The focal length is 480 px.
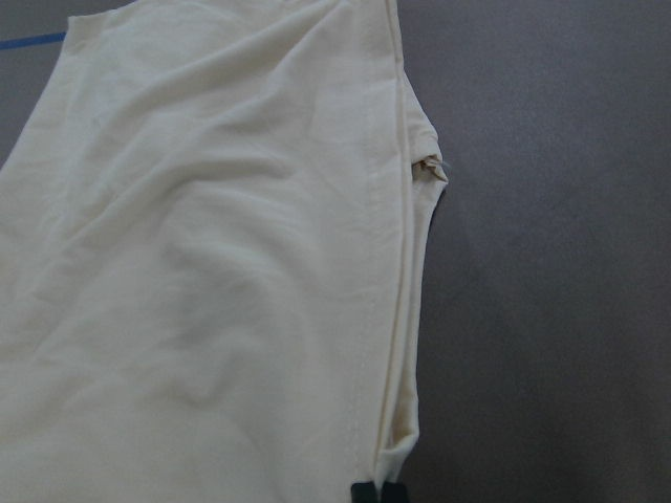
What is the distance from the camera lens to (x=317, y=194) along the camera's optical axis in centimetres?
27.8

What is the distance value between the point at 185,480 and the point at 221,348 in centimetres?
6.5

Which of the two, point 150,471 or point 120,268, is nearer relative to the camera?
point 150,471

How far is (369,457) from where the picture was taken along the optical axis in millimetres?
183

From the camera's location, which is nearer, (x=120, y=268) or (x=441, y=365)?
(x=441, y=365)

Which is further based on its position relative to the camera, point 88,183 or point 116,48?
point 116,48

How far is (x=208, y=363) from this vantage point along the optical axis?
0.253m

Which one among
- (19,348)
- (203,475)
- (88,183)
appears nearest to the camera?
(203,475)

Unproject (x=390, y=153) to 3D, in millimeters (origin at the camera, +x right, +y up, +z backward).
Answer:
(31, 56, -282)

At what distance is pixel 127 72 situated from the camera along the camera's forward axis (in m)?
0.355

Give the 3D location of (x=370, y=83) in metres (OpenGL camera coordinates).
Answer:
(0.022, 0.107, -0.310)

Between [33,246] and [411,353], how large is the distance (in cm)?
24.9

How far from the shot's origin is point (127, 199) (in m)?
0.300

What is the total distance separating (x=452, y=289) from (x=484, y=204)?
0.176ft

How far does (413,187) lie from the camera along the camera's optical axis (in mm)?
279

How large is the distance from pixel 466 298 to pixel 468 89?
0.137 m

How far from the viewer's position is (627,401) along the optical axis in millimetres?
219

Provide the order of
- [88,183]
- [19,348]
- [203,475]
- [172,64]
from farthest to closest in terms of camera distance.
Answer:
[172,64] > [88,183] > [19,348] > [203,475]

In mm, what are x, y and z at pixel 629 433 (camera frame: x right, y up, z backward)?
(130, -81, -214)

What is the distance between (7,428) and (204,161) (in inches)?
7.10

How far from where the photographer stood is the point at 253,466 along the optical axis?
225 mm

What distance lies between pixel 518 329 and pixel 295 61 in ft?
0.712

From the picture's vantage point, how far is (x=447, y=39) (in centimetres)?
32.2
